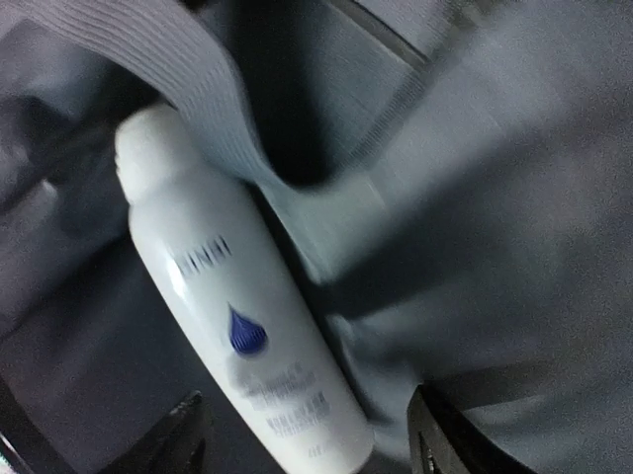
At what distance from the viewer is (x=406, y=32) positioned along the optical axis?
61 mm

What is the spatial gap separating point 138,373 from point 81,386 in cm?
2.6

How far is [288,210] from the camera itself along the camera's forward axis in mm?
99

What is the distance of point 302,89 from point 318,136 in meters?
0.012

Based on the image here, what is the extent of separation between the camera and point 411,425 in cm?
7.4

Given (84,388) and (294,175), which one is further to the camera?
(84,388)

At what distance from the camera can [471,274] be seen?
0.081 m

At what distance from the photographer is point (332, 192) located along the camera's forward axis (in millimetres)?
87

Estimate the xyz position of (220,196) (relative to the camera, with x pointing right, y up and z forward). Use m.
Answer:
(-0.026, 0.012, 0.096)

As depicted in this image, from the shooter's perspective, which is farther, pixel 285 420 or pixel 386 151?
pixel 285 420

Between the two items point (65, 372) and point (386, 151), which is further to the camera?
point (65, 372)

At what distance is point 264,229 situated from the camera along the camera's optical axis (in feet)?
0.346

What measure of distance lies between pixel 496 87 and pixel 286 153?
2.04 inches

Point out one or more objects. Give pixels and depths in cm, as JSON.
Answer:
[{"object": "white bottle", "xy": [237, 306], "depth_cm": 9.8}, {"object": "grey ribbed strap", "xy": [198, 89], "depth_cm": 6.3}]

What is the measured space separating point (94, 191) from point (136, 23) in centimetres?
7.5

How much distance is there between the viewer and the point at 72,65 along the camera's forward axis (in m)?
0.063

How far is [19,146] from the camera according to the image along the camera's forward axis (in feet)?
0.241

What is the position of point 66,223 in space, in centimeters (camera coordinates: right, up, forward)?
(-9.0, 0.5, 10.4)
